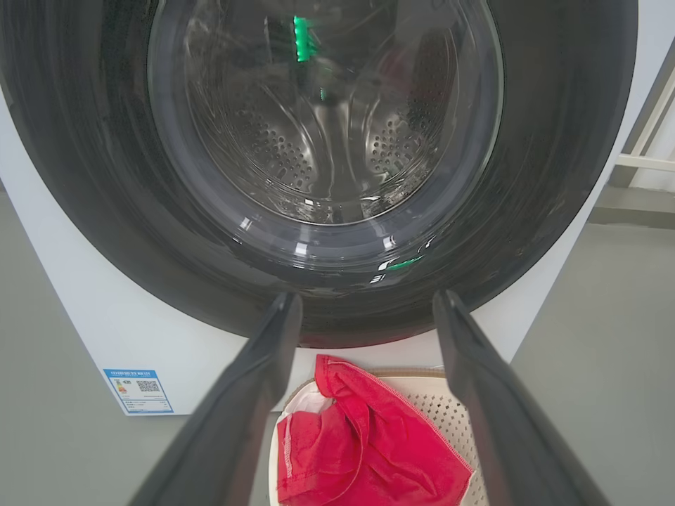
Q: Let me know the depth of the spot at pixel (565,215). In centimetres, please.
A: It's roughly 31.3 centimetres from the lens.
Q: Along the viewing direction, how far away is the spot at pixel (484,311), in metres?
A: Around 0.449 metres.
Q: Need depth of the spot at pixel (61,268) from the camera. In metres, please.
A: Approximately 0.390 metres.
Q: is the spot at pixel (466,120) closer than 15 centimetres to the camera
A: nope
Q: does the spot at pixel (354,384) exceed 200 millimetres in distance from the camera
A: yep
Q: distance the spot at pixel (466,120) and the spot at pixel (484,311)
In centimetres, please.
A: That's roughly 25.4 centimetres.
